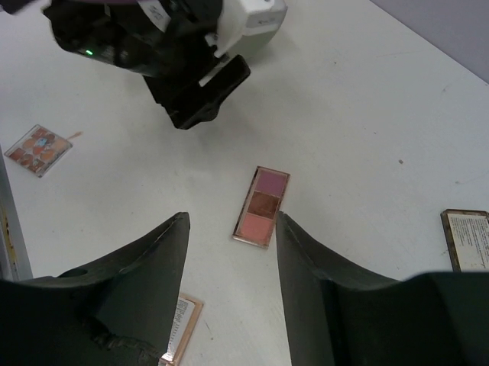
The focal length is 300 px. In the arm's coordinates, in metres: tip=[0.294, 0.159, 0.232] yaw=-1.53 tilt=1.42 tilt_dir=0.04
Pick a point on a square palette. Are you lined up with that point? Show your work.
Square palette: pixel (254, 229)
Going straight down, the gripper lands at: (242, 298)
Error right in the picture ≈ 0.013 m
Error up in the picture ≈ 0.081 m
Picture right, in the arm's axes = (cos(yaw), sin(yaw)) = (cos(-1.53), sin(-1.53)) = (0.041, -0.999)
Picture up, in the arm's axes = (-sin(yaw), cos(yaw)) = (0.999, 0.041)
Move = error right × picture right + error up × picture up = 0.013 × (0.041, -0.999) + 0.081 × (0.999, 0.041) = (0.081, -0.010) m
Target = tip + move = (0.294, 0.159) + (0.081, -0.010) = (0.375, 0.149) m
Length of the move = √(0.081² + (-0.010)²) = 0.082 m
Lined up (within 0.02 m)? 0.082 ≥ 0.02, so no
